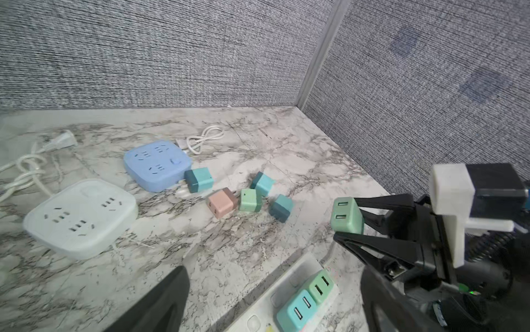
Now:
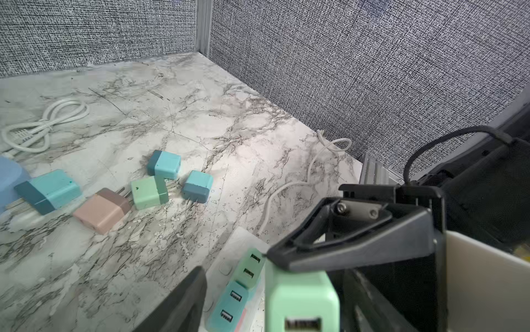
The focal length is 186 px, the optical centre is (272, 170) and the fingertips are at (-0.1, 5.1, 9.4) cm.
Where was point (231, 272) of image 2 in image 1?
[299, 286]
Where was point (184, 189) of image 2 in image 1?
[273, 206]
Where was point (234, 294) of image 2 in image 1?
[305, 300]
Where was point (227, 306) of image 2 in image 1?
[298, 306]
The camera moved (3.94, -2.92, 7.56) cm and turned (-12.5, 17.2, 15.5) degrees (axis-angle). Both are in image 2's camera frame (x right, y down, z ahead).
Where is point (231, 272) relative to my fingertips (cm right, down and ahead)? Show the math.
Match in image 1: (299, 286)
Lens distortion: small
Without the rotation = (299, 286) rotated by (12.5, -17.2, -15.5) degrees = (265, 232)
Disparity in y = 232 - 272 = -40 px
Pixels from centre = 232 - 170 = 62 px
Depth = (focal length × move down - pixels from centre × move ahead) / disparity = (186 × (-2.92) - 62 × 7.56) / (-40) = (-543.12 - 468.72) / (-40) = -1011.84 / (-40) = 25.3 cm
Right of the camera ≈ -5.6 cm
Down from the camera ≈ 13.1 cm
Offset = (right, down, depth) - fingertips = (-5.6, 13.1, 25.3) - (-0.1, 5.1, 9.4) = (-5.5, 8.0, 15.9) cm
Would the fingertips close on that exact spot? no
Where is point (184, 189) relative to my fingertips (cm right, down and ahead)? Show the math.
Match in image 1: (273, 206)
Lens distortion: small
Without the rotation = (273, 206) rotated by (12.5, -17.2, -15.5) degrees = (221, 172)
Disparity in x = 221 - 184 = 37 px
Pixels from centre = 221 - 272 = -51 px
Depth = (focal length × move right - pixels from centre × move ahead) / disparity = (186 × 3.94 - (-51) × 7.56) / 37 = (732.84 - (-385.56)) / 37 = 1118.4 / 37 = 30.2 cm
Right of the camera ≈ -14.5 cm
Down from the camera ≈ 3.0 cm
Offset = (right, down, depth) - fingertips = (-14.5, 3.0, 30.2) - (-0.1, 5.1, 9.4) = (-14.4, -2.1, 20.8) cm
Would the fingertips close on that exact spot? no
